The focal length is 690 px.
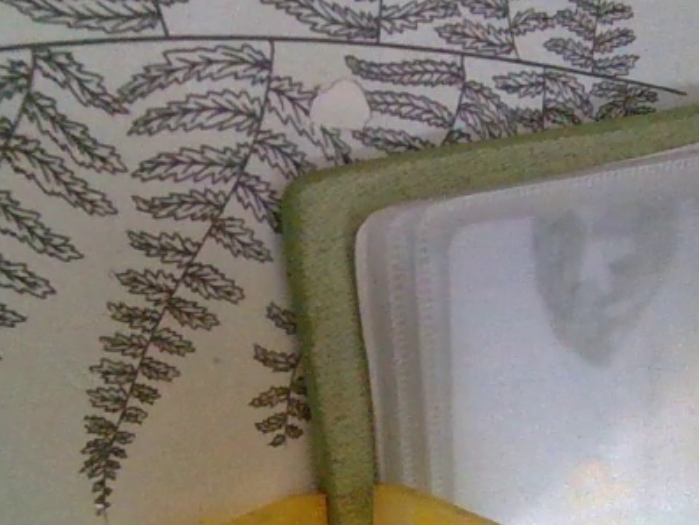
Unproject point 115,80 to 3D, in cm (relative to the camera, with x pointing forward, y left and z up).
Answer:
(7.0, 2.4, 1.9)

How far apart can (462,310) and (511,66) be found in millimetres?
33

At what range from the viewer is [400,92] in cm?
8.4

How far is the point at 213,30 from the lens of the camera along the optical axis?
0.238 ft

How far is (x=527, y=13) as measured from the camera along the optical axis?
8.9 cm

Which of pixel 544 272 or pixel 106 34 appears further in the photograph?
pixel 544 272

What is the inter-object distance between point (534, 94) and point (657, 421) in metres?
0.05

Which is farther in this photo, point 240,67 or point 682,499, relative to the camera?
point 682,499

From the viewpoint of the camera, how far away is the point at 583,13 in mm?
93

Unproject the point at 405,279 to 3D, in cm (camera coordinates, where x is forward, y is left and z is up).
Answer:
(8.1, -0.7, -0.2)

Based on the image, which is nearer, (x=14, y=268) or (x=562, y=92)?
(x=14, y=268)

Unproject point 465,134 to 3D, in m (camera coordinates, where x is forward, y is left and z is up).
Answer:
(0.089, -0.015, 0.016)

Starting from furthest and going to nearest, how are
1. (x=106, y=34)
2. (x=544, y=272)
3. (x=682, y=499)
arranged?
(x=682, y=499) > (x=544, y=272) > (x=106, y=34)

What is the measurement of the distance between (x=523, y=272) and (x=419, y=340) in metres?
0.02

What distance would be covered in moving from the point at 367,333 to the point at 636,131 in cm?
4.8

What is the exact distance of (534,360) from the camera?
0.297 ft

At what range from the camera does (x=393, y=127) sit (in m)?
0.08

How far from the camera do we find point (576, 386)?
0.09 meters

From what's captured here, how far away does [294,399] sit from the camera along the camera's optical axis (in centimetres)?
8.7

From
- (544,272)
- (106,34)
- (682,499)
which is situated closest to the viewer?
(106,34)

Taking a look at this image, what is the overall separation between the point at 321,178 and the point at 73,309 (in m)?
0.03

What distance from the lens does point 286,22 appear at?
76mm

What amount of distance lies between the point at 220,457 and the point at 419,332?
0.03 m
